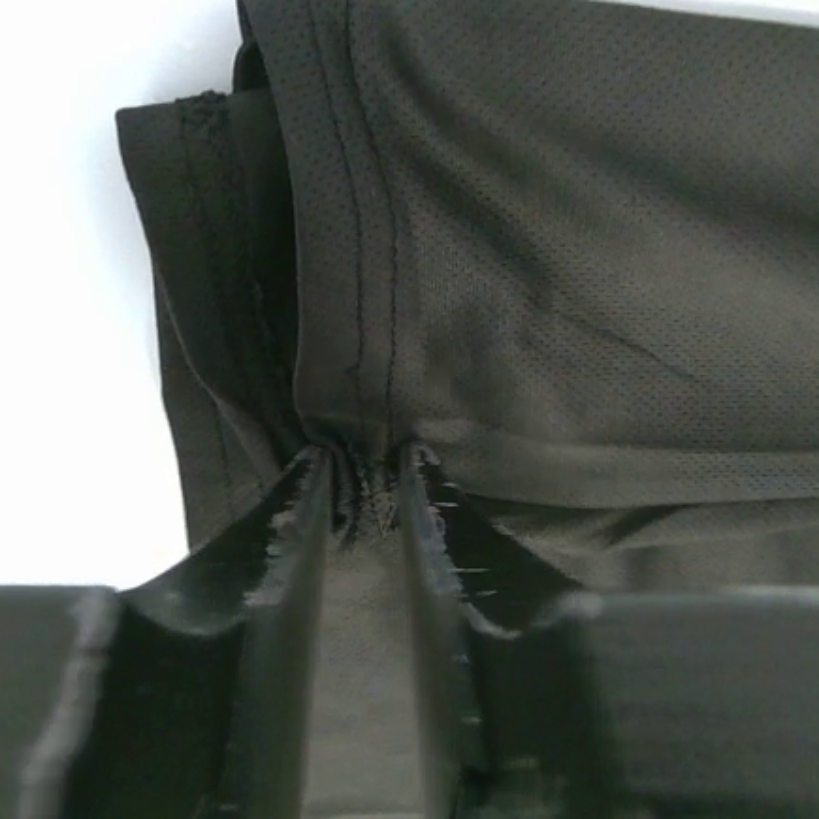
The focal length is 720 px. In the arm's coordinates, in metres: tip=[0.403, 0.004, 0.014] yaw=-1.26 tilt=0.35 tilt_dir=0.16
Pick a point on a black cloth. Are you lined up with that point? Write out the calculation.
Black cloth: at (609, 255)
Spot straight below the gripper: (358, 451)
Gap right in the image: about 0.044 m
Gap up in the image: about 0.046 m
Image right, in the arm's axes = (cos(yaw), sin(yaw)) = (cos(-1.26), sin(-1.26)) = (0.306, -0.952)
Image up, in the arm's axes = (-sin(yaw), cos(yaw)) = (0.952, 0.306)
Move = gap right * image right + gap up * image up = 0.044 * (0.306, -0.952) + 0.046 * (0.952, 0.306) = (0.057, -0.028) m
Target = tip + move = (0.403, 0.004) + (0.057, -0.028) = (0.460, -0.024) m
Length of the move = sqrt(0.057^2 + (-0.028)^2) = 0.064 m
Lined up (within 0.02 m)? 0.064 >= 0.02, so no
